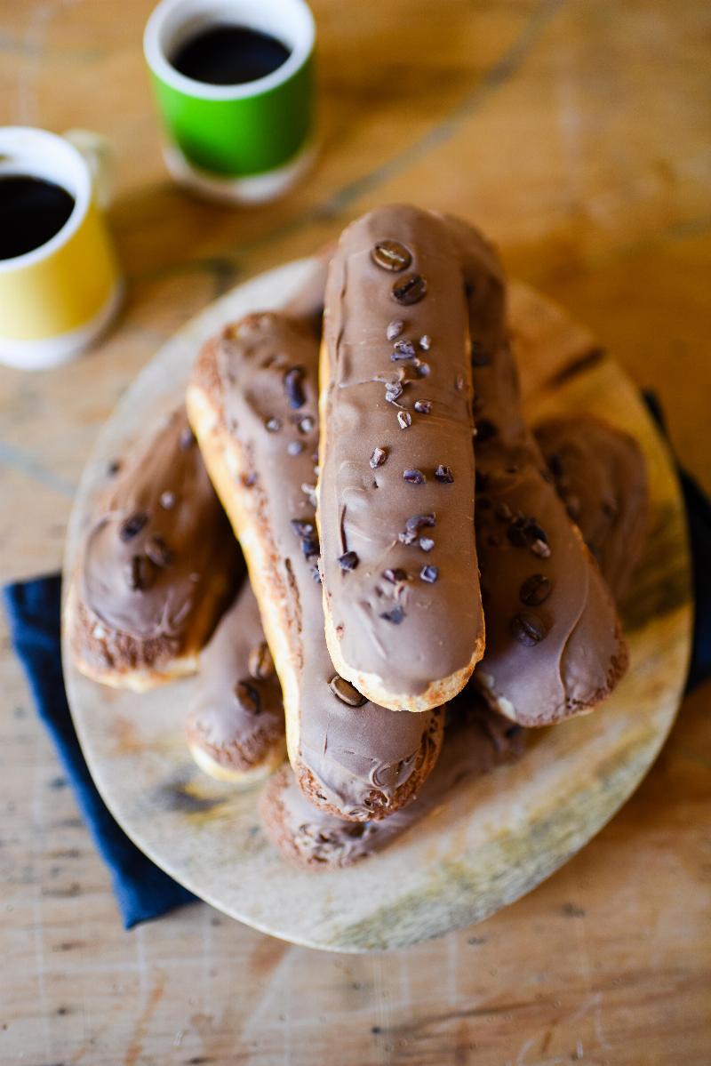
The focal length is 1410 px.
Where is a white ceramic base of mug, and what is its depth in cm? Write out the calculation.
Pixel: (238, 185)
Endpoints: (171, 176), (299, 178)
Apparent size = √((299 − 171)² + (178 − 176)²) = 128 px
Actual size ≈ 5.9 cm
Distance = focal length × actual size ÷ apparent size = 1410 × 5.9 ÷ 128 = 65.0 cm
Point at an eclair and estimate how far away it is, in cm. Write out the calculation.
Pixel: (529, 539)
Endpoints: (465, 223), (563, 717)
Apparent size = √((563 − 465)² + (717 − 223)²) = 504 px
Actual size ≈ 17.5 cm
Distance = focal length × actual size ÷ apparent size = 1410 × 17.5 ÷ 504 = 49.0 cm
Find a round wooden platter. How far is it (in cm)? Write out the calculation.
Pixel: (480, 809)
Endpoints: (208, 900), (661, 441)
Apparent size = √((661 − 208)² + (900 − 441)²) = 645 px
Actual size ≈ 24.0 cm
Distance = focal length × actual size ÷ apparent size = 1410 × 24.0 ÷ 645 = 52.5 cm
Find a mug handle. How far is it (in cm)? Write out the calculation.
Pixel: (95, 162)
Endpoints: (80, 129), (110, 204)
Apparent size = √((110 − 80)² + (204 − 129)²) = 81 px
Actual size ≈ 3.5 cm
Distance = focal length × actual size ÷ apparent size = 1410 × 3.5 ÷ 81 = 60.9 cm
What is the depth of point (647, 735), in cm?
53.0
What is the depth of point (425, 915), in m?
0.508
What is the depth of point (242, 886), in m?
0.512
